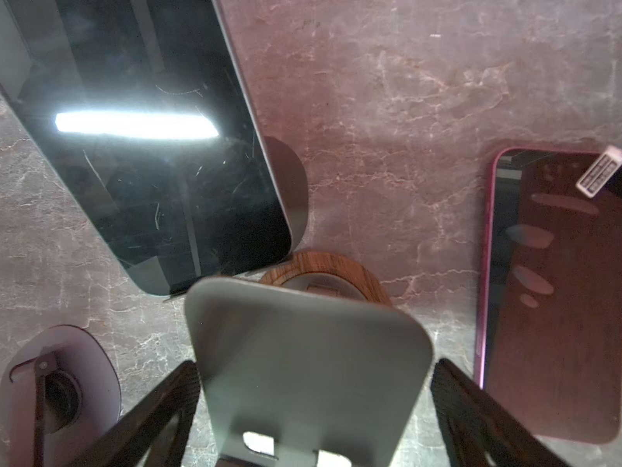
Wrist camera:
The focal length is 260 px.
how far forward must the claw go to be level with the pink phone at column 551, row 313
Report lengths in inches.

Around 1.7 inches.

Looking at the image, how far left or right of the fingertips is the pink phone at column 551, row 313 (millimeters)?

Right: 132 millimeters.

